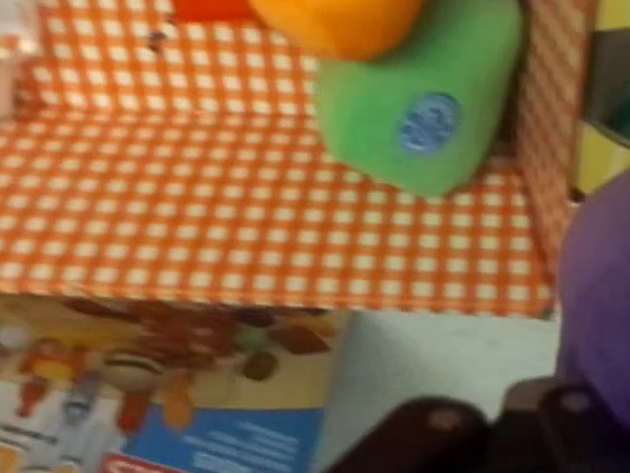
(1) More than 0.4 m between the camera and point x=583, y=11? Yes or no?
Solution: no
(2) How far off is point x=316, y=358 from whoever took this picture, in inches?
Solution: 15.1 in
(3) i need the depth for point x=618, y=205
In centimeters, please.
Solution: 12.9 cm
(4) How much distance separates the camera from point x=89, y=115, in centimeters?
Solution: 38.7 cm
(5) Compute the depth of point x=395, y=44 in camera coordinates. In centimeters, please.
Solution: 26.9 cm
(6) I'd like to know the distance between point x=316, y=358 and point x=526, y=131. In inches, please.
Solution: 5.4 in
